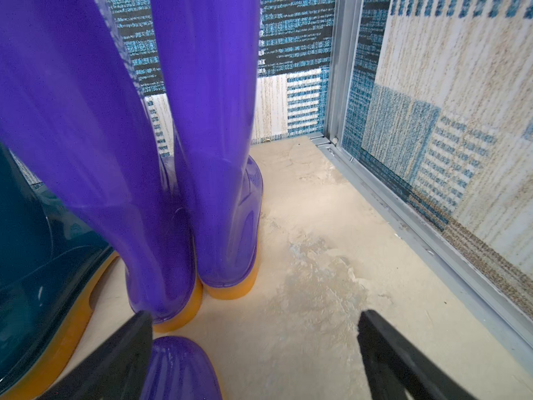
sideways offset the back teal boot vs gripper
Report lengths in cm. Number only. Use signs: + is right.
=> -17.9
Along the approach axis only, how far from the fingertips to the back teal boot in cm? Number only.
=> 7.1
